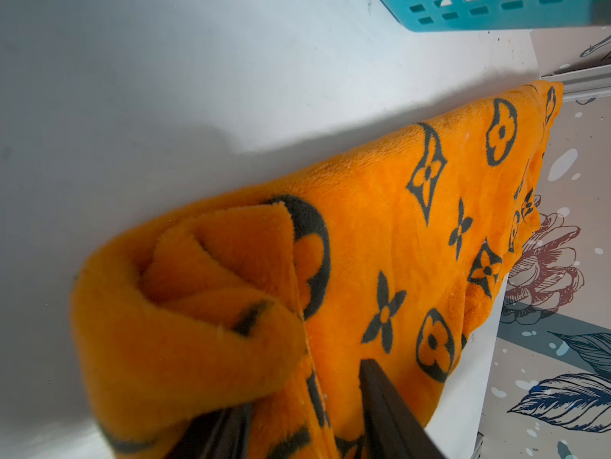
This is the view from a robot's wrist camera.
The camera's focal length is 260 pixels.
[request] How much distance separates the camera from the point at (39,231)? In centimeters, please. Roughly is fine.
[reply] about 7 cm
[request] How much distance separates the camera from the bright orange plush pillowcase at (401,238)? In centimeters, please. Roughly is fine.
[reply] about 16 cm
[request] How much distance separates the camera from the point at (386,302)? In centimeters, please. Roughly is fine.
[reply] about 17 cm
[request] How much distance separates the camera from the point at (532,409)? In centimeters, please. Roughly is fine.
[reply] about 54 cm
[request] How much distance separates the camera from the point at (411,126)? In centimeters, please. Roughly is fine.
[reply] about 15 cm
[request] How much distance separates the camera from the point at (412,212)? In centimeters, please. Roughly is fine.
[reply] about 17 cm
